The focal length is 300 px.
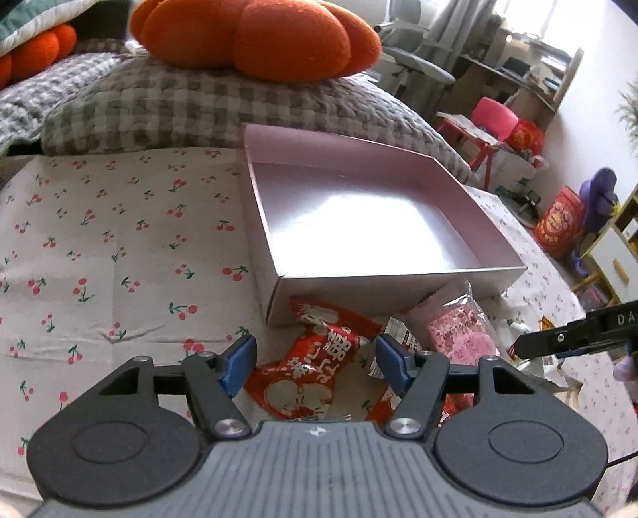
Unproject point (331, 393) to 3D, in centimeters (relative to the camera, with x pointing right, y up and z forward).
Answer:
(0.8, -6.2, 14.2)

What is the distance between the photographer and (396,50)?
1.362 meters

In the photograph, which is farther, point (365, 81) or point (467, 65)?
point (467, 65)

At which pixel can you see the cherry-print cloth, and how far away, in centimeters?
(120, 247), 18.2 centimeters

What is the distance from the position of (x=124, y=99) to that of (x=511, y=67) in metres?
2.521

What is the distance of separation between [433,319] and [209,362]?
0.140 metres

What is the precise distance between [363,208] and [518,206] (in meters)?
1.676

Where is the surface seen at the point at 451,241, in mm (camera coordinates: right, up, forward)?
(153, 33, 309)

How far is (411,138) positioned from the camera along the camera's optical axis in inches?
15.38

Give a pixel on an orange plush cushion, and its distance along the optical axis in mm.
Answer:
[255, 36], 230 mm

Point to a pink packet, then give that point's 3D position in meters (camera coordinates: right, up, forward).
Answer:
(463, 335), at (0.090, -0.039, 0.162)

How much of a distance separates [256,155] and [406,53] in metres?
1.682

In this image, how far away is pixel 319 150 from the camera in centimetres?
30.7

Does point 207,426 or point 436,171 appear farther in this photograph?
point 436,171

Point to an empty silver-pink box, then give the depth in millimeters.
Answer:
(359, 223), 274 millimeters

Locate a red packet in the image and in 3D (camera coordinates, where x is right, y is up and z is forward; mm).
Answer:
(306, 383), at (-5, -55, 139)

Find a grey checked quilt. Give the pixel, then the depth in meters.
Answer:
(160, 104), 0.243 meters

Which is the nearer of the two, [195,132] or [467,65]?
[195,132]

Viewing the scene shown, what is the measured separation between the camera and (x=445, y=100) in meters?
1.857

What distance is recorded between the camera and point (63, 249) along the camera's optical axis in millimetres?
163

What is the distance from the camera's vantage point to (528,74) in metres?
1.218

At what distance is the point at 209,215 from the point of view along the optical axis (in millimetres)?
228

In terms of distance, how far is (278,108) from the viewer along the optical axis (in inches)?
12.09
